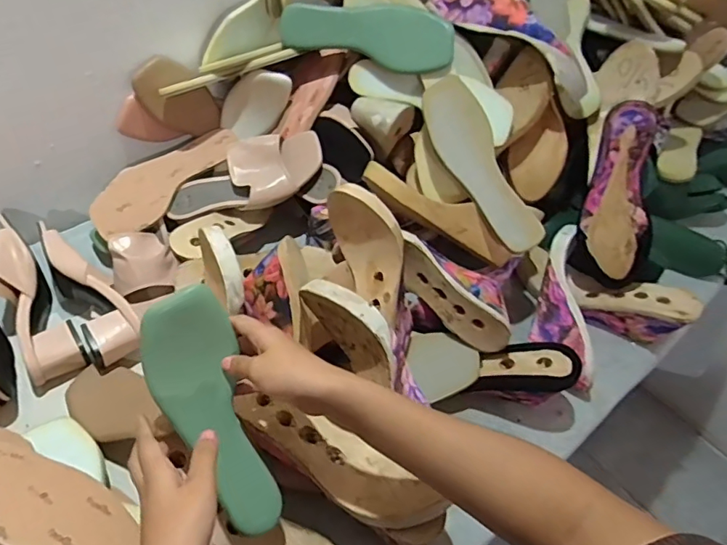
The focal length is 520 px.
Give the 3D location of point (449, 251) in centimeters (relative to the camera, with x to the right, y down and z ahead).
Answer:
(11.9, -2.9, 73.4)

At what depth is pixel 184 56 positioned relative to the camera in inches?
27.81

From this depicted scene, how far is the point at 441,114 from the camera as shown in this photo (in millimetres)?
680

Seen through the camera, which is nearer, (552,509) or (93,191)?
(552,509)

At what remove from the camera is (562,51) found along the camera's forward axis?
661 mm

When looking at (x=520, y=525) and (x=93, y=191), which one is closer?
(x=520, y=525)

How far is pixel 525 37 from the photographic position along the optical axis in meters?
0.678

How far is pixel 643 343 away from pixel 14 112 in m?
0.864

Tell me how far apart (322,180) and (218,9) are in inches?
10.77

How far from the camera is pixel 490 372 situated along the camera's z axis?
2.074ft

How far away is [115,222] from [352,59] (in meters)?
0.412

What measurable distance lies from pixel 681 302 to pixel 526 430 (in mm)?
261

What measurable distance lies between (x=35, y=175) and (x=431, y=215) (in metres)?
0.531

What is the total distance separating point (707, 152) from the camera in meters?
0.996

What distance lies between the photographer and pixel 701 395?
1.390m

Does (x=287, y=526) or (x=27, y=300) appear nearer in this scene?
(x=287, y=526)

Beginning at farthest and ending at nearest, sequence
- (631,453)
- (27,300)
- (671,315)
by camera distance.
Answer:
(631,453) > (671,315) > (27,300)

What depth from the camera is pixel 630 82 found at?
2.520 feet

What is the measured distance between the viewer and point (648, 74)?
0.753m

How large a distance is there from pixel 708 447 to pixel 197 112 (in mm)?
1490

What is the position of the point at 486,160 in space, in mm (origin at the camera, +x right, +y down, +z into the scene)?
(155, -142, 671)

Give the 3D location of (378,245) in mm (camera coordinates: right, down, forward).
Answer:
(16, -31, 604)

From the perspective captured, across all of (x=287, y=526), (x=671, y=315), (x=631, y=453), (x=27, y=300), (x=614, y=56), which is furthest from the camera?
(x=631, y=453)
